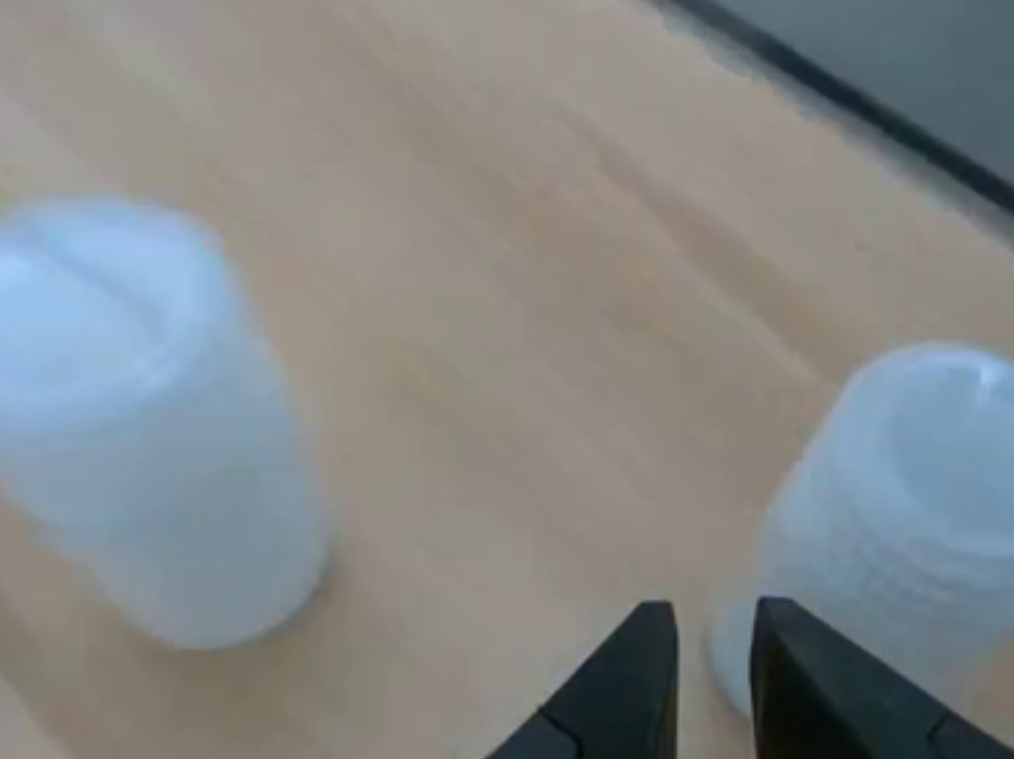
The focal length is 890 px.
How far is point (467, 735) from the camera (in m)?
0.13
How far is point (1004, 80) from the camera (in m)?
1.82
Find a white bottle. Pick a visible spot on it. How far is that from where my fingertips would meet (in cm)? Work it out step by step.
Where the fingertips would meet: at (717, 641), depth ≈ 10.9 cm
White bottle: at (91, 371), depth ≈ 8.7 cm
Forward = object depth - fingertip depth = 8.7 - 10.9 = -2.2 cm
Right of the fingertips ≈ -6.4 cm
Down from the fingertips ≈ -3.0 cm
Total distance = sqrt(forward^2 + right^2 + down^2) = sqrt((-2.2)^2 + (-6.4)^2 + (-3.0)^2) = 7.4 cm
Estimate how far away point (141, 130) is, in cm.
18.7
